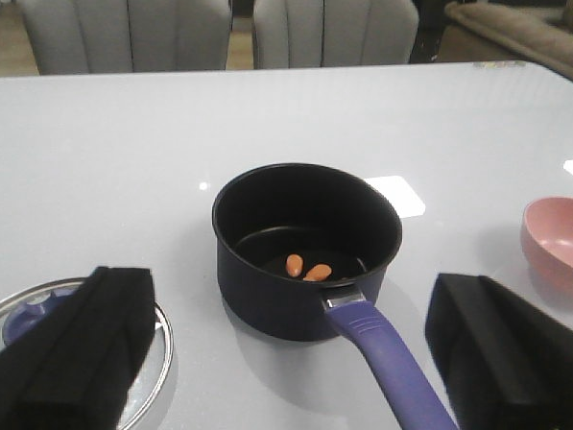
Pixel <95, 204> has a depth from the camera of 54cm.
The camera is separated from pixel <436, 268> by 50cm.
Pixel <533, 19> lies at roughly 156cm from the camera.
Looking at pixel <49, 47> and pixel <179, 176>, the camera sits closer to pixel <179, 176>.
